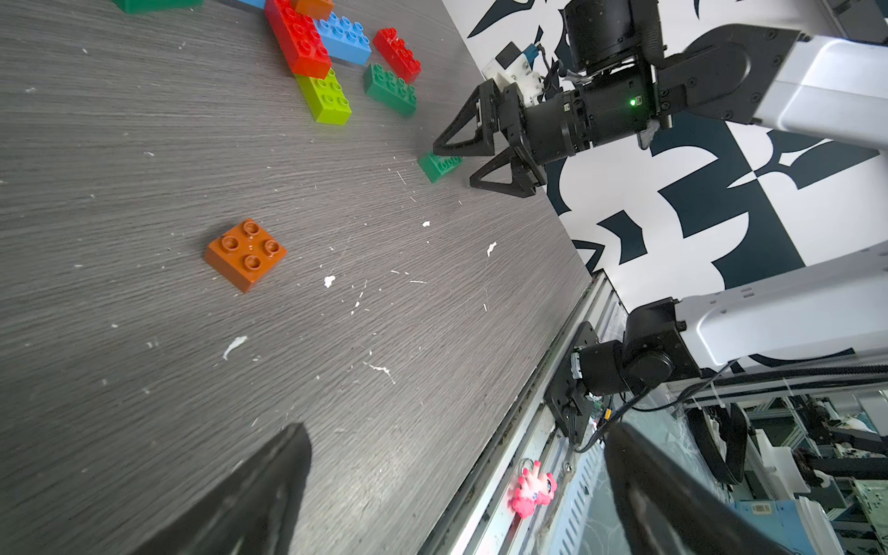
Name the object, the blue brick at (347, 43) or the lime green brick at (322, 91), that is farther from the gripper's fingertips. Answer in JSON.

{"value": "blue brick"}

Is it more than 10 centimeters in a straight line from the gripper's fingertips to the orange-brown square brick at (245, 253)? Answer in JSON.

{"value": true}

